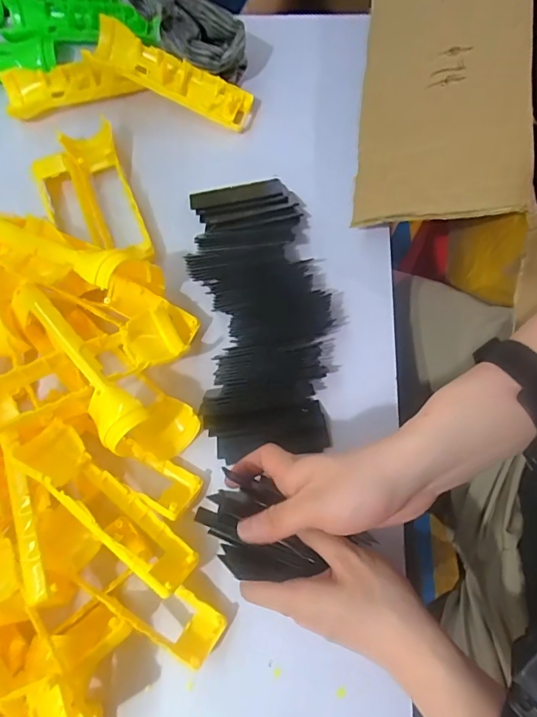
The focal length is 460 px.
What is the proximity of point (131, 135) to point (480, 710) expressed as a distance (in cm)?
59.0

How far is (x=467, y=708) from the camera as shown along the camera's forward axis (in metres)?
0.235

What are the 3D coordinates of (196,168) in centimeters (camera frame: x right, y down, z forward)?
(-6.9, -18.7, 49.8)

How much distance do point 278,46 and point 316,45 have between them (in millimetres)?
42

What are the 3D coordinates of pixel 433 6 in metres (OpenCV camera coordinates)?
(0.160, -0.332, 0.471)

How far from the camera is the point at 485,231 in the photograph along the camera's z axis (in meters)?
0.458

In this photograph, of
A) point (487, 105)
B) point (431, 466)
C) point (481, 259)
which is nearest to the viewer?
point (431, 466)

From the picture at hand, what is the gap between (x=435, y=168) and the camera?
413 mm

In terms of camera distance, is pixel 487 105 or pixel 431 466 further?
pixel 487 105

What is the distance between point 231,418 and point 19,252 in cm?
22.9

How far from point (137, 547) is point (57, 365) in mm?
162

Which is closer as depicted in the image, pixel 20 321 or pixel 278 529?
pixel 278 529

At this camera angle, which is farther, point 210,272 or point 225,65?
point 225,65

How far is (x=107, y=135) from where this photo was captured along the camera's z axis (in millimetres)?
511

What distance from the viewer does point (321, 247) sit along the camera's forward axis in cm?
46.5

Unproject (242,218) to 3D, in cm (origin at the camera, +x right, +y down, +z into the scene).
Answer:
(-2.2, -13.0, 46.3)

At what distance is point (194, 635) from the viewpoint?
1.150 feet

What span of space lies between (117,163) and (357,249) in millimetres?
254

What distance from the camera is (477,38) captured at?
1.381ft

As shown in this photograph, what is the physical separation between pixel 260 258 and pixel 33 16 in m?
0.389

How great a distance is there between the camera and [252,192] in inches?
19.09

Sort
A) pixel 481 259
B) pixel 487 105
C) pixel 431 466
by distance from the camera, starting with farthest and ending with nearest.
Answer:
pixel 481 259 → pixel 487 105 → pixel 431 466

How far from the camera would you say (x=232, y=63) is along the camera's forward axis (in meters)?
0.503
